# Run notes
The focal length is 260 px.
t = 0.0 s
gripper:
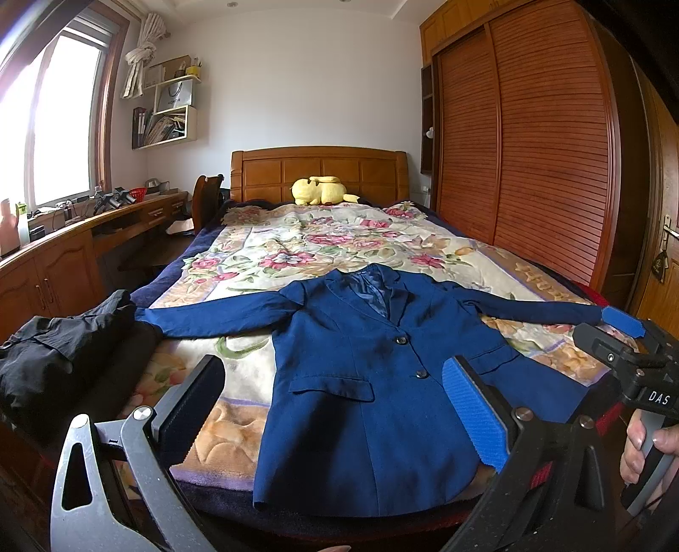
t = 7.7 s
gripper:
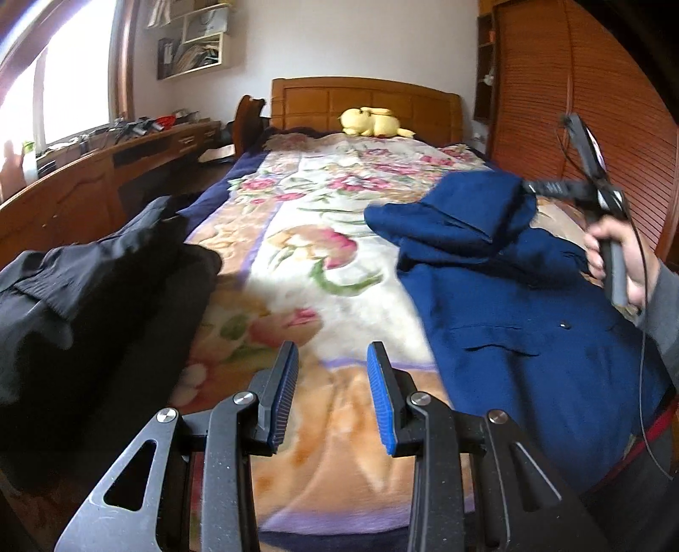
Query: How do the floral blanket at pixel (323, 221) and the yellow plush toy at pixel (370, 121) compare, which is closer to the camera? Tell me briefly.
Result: Pretty sure it's the floral blanket.
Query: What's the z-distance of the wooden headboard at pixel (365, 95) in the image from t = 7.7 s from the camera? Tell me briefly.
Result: 1.464m, roughly.
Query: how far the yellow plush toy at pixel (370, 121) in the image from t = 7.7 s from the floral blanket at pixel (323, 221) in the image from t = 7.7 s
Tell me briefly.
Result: Best guess: 1.253m.
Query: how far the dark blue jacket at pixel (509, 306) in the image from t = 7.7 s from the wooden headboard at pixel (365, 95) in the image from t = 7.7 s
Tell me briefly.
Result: It's about 1.778m.
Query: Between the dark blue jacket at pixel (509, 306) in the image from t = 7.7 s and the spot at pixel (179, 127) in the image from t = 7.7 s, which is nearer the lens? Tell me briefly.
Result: That's the dark blue jacket at pixel (509, 306) in the image from t = 7.7 s.
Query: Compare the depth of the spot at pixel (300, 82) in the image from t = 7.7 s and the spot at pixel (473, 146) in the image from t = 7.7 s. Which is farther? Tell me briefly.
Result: The spot at pixel (473, 146) in the image from t = 7.7 s, by depth.
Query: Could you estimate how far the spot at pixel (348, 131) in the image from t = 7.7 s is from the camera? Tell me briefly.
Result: Maybe 1.426m.
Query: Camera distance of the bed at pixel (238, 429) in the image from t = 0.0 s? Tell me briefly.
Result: That's 0.280m.
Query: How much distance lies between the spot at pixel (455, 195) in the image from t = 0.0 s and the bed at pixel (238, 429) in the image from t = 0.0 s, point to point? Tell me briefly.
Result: It's about 1.680m.
